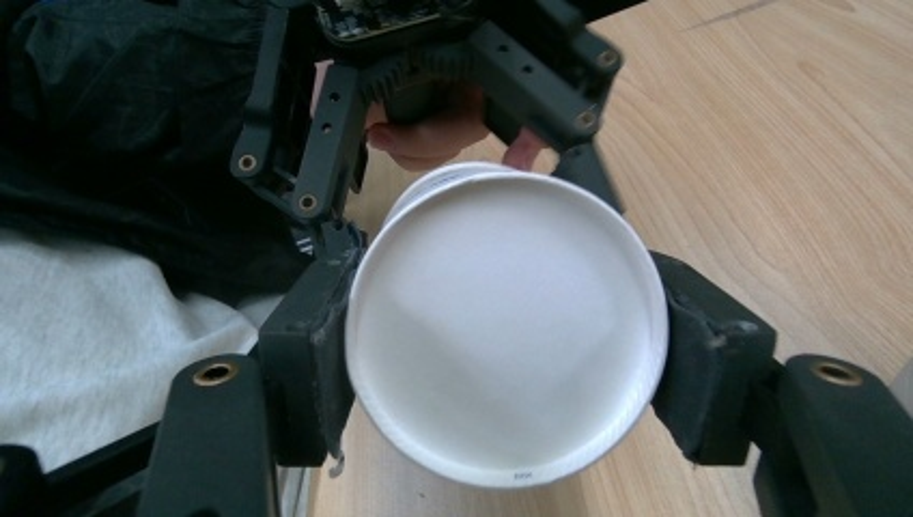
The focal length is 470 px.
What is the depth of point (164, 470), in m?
0.050
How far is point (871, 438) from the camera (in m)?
0.052
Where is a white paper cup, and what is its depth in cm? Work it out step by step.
Position in the image: (509, 326)
Edges: (364, 258), (649, 401)
Size in pixels = √((649 − 364)² + (401 − 258)²) = 319 px
True size ≈ 5.0 cm
Depth = focal length × true size / size in pixels = 470 × 5.0 / 319 = 7.4 cm
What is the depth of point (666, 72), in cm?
35.3
